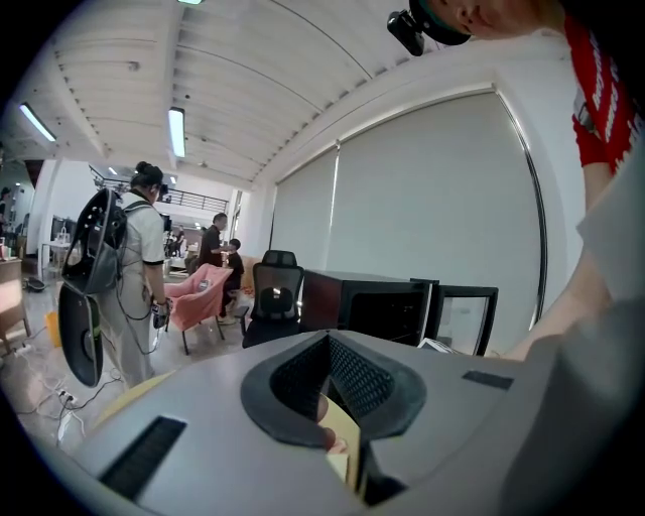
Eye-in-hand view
Q1. Depth-wise, how much farther is the spot at (x=244, y=217) than the spot at (x=394, y=200)? Give it in m. Tell me briefly.
A1. 2.57 m, approximately.

Q2. Need to know how much deeper the spot at (x=268, y=175) is than the spot at (x=269, y=278). Give it in m. Tell me briefly.
A2. Roughly 1.40 m farther from the camera.

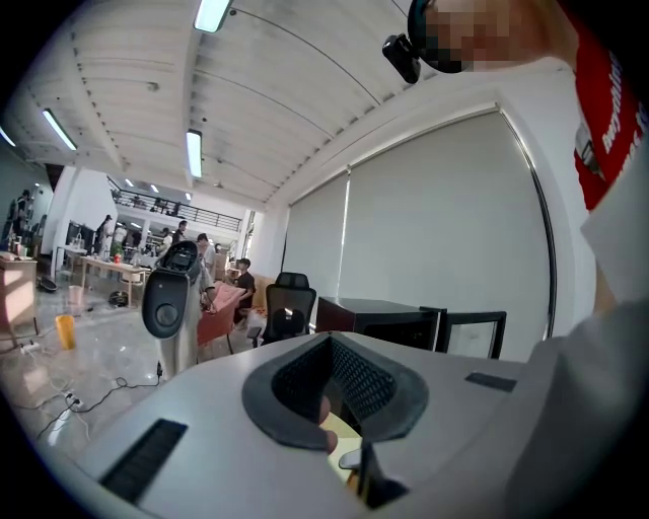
Q3. Need to know how much deeper the spot at (x=317, y=190) is than the spot at (x=384, y=133). Give it in m. Tell me briefly.
A3. Roughly 1.11 m farther from the camera.

